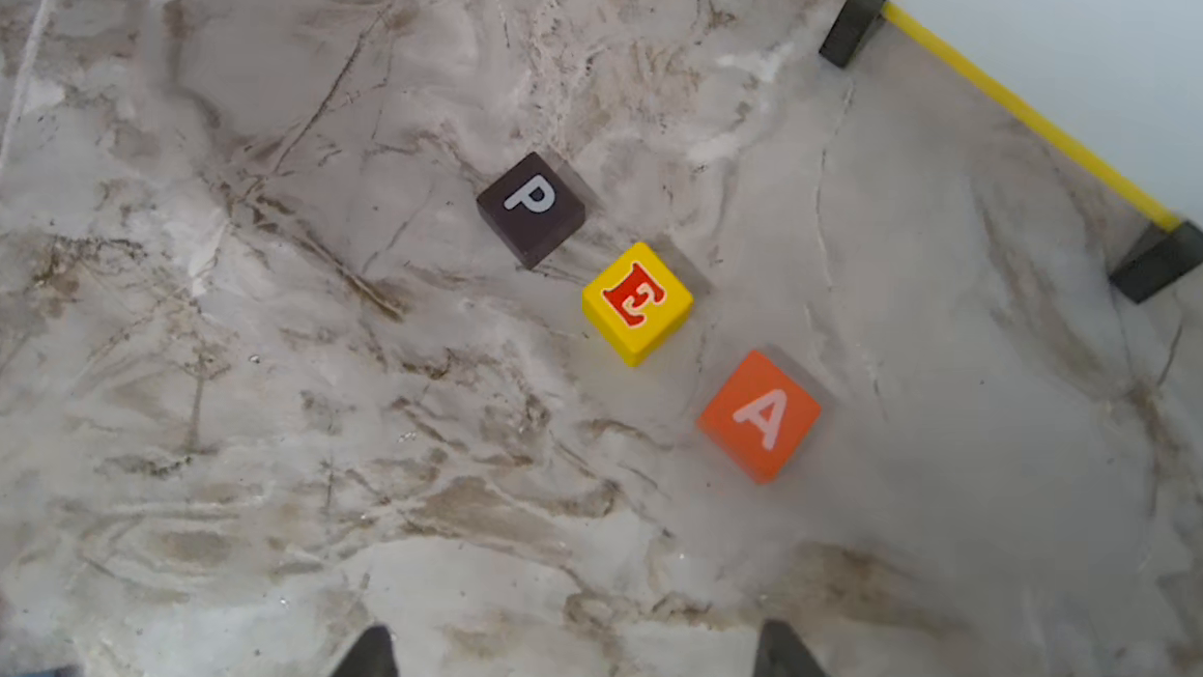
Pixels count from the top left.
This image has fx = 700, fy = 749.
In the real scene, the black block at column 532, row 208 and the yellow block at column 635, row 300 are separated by 51 mm, point to point.
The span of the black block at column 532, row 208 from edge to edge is 30 mm.
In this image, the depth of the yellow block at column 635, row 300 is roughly 241 mm.
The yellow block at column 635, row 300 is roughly 32 mm across.
